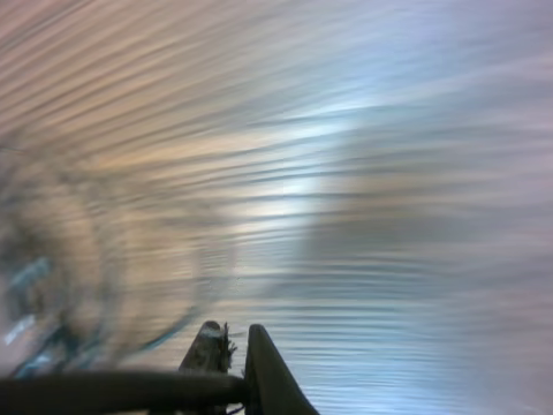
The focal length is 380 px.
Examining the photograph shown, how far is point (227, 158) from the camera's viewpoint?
0.182 meters

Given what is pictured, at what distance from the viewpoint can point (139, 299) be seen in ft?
0.671

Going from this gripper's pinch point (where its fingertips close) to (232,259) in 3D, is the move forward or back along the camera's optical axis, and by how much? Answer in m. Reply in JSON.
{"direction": "forward", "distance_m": 0.093}

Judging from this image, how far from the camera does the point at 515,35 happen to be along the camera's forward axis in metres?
0.149

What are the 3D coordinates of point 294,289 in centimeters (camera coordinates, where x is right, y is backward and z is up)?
(0.8, -18.3, -4.0)

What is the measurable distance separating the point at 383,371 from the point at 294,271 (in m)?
0.061

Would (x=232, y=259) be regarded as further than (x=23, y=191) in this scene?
No

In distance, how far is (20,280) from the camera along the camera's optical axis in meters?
0.225

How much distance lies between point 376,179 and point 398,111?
30 mm

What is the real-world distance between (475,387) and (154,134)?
19.0 centimetres

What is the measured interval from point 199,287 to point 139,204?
55mm

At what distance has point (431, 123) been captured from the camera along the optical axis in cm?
15.9

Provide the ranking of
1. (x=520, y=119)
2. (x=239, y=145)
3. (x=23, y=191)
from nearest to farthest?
(x=520, y=119), (x=239, y=145), (x=23, y=191)

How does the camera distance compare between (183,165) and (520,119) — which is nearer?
(520,119)

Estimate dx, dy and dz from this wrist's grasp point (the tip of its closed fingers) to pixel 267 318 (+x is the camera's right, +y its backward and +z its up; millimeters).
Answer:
(4, -93, -21)

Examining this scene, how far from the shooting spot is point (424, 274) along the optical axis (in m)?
0.168

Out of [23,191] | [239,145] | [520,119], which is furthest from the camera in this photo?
[23,191]

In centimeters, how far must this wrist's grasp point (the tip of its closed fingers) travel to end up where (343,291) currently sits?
9.1

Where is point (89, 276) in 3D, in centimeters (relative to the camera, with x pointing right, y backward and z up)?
(-11.0, -21.1, -4.0)

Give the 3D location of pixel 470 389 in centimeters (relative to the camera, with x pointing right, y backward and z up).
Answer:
(8.4, -16.9, -7.9)

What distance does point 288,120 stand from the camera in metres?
0.173

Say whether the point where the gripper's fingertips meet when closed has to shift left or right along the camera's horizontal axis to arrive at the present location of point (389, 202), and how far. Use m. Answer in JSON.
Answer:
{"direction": "right", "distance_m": 0.057}

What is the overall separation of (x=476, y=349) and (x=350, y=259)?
0.209ft

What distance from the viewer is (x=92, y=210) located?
0.671ft

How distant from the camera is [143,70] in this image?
187 millimetres

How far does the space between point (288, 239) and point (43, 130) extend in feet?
0.513

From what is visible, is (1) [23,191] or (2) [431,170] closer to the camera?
(2) [431,170]
